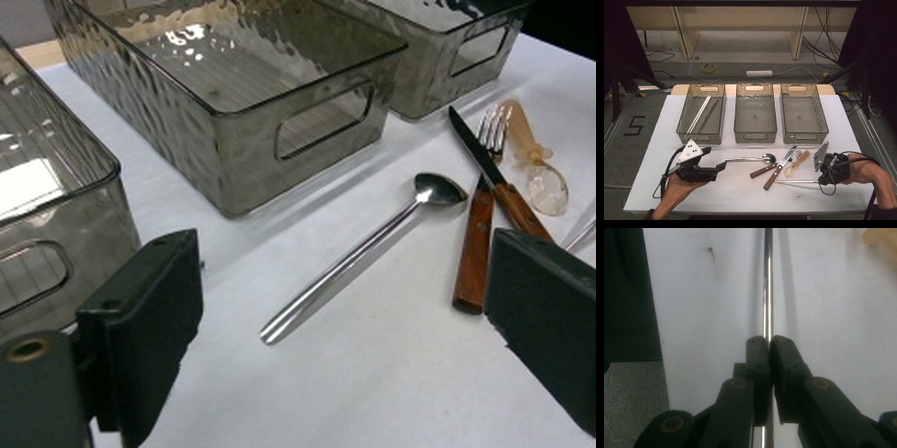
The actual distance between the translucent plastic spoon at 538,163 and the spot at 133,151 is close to 11.9 inches.
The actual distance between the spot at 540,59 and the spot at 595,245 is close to 11.3 inches.
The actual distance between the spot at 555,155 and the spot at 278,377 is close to 11.3 inches.
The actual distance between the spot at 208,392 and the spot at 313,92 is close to 6.5 inches.
